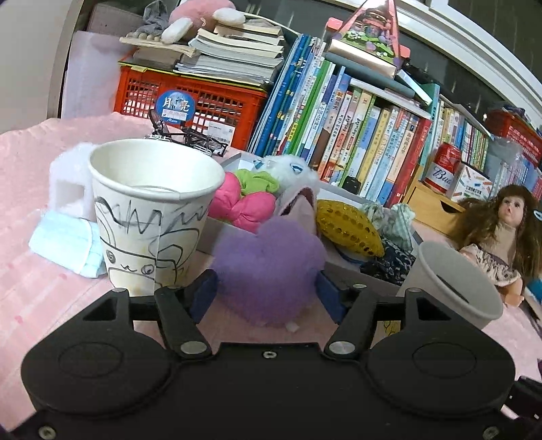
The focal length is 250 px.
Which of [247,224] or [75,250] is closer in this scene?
[75,250]

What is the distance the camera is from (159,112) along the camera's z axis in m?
0.51

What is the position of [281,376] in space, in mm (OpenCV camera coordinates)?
(3, 38, 50)

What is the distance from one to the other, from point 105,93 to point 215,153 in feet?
1.13

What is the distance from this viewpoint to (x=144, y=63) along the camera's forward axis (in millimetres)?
463

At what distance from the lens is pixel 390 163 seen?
52.6 centimetres

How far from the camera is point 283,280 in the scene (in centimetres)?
14.9

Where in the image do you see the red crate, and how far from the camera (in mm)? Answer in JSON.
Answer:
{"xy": [217, 105], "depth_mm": 482}

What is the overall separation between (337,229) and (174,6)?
79.7 centimetres

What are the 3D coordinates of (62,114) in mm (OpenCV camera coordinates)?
(-440, -209, 370)

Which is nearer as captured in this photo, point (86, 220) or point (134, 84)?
point (86, 220)

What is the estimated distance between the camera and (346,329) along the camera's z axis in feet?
0.22

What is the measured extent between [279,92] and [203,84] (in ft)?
0.51

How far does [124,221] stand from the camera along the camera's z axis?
99mm

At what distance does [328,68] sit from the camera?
0.46m

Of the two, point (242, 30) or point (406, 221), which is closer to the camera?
point (406, 221)

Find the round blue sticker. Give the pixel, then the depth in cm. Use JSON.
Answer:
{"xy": [176, 107], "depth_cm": 49.9}

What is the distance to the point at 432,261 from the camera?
0.478ft

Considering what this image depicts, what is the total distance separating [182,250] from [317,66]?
18.72 inches
